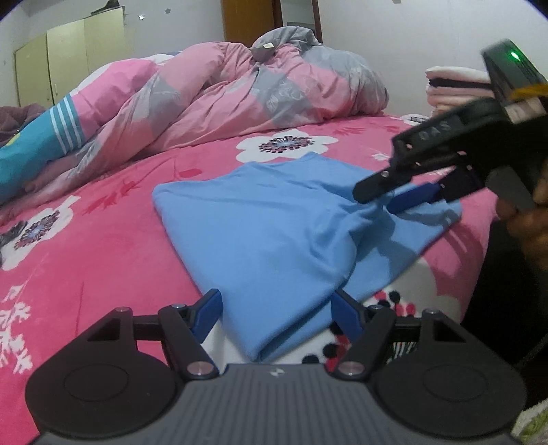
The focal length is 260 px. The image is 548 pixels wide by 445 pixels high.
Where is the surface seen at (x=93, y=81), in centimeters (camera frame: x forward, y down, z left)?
(50.5, -45.0, 53.3)

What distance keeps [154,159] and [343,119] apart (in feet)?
1.973

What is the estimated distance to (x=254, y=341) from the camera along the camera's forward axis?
5.59 inches

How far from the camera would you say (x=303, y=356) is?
0.143 metres

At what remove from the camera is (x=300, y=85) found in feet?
2.228

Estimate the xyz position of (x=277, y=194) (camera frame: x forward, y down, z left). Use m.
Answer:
(0.292, -0.047, -0.002)

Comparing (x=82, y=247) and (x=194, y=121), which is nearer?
(x=82, y=247)

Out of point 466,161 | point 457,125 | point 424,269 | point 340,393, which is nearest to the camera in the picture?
point 340,393

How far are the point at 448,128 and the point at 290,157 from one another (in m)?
0.371

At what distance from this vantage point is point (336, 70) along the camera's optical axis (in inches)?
29.06

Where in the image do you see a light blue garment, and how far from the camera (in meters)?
(274, 223), 0.235 meters

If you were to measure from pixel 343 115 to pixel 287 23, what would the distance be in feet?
8.442

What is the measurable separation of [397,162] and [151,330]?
0.167 metres

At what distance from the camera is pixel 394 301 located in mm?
171

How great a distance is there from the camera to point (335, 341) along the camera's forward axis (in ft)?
0.494

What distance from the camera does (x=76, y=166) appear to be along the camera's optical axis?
504mm

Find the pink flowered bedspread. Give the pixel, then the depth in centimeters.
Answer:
(120,246), 26.8 centimeters

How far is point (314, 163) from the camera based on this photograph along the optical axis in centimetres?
40.3

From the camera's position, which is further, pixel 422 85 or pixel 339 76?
pixel 422 85
